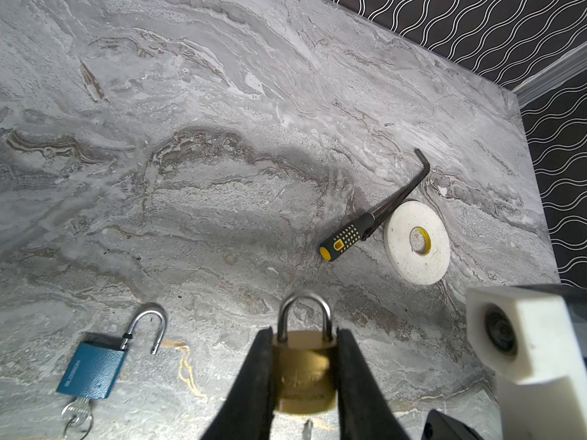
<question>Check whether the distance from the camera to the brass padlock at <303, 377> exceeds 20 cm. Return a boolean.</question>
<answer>false</answer>
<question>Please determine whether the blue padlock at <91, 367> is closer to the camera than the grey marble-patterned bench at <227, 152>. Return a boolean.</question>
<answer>true</answer>
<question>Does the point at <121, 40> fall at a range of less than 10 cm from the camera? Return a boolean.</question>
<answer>false</answer>
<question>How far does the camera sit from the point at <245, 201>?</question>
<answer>30.7 cm</answer>
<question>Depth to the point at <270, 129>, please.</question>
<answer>34.0 cm</answer>
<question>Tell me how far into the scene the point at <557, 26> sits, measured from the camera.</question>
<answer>46.3 cm</answer>
